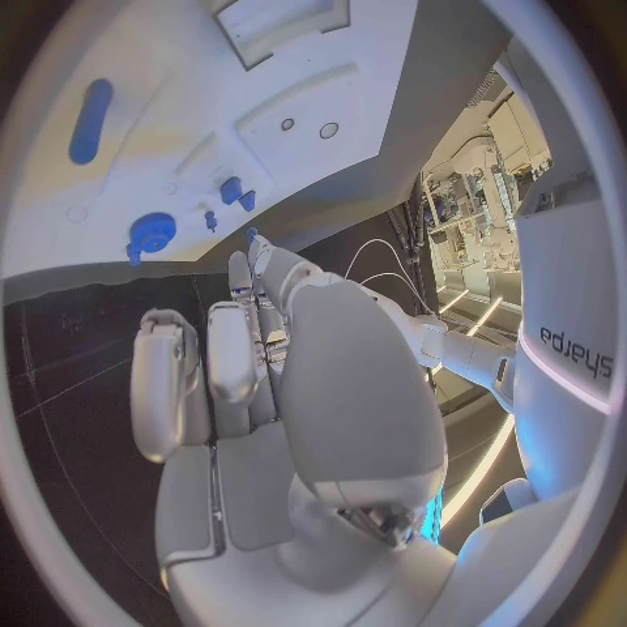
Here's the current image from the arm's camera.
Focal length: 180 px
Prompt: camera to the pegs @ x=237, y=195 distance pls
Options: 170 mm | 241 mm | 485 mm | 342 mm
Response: 170 mm

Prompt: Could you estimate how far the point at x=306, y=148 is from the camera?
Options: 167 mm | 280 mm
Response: 167 mm

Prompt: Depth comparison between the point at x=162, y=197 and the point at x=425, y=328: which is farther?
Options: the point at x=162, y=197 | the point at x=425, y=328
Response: the point at x=425, y=328

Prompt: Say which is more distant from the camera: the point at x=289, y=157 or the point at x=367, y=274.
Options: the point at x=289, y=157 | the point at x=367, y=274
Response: the point at x=367, y=274

